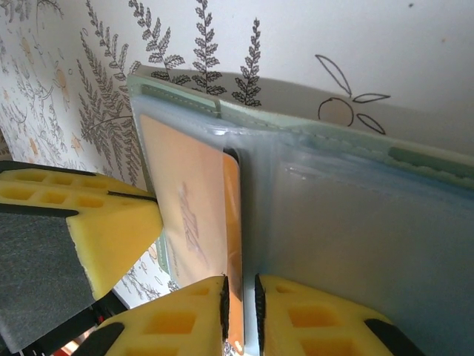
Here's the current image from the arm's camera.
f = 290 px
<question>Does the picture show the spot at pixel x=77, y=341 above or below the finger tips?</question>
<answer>Below.</answer>
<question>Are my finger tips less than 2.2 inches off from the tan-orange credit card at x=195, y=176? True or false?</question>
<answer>True.</answer>
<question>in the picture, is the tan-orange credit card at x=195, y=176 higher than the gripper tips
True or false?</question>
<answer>True.</answer>
